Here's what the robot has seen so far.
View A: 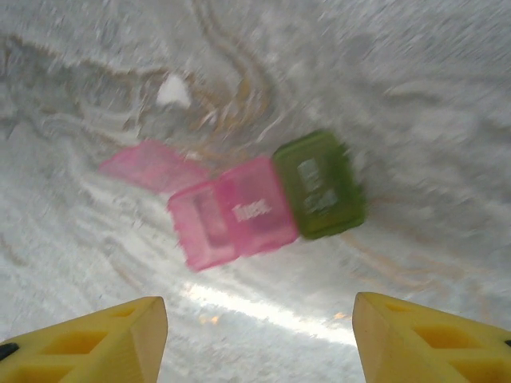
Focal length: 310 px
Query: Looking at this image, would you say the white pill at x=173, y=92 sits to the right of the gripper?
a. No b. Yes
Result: a
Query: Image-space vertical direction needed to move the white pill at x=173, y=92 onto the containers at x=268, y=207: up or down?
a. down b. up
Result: a
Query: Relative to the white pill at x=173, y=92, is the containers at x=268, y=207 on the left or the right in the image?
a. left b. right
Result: b
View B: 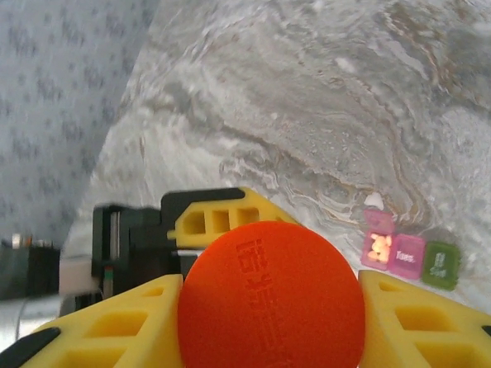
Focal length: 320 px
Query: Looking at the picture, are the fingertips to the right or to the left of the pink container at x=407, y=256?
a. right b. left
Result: b
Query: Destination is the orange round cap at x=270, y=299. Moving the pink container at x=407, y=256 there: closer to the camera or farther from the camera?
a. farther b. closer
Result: b
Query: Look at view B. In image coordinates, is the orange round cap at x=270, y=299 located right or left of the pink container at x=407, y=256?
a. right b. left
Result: b
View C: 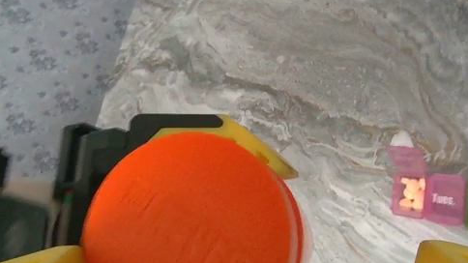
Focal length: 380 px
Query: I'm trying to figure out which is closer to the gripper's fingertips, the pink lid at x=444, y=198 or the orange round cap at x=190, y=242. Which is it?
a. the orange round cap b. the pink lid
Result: a
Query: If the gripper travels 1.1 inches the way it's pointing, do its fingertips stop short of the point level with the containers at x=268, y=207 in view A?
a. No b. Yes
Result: b
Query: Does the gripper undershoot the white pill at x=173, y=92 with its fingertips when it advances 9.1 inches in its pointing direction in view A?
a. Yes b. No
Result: b
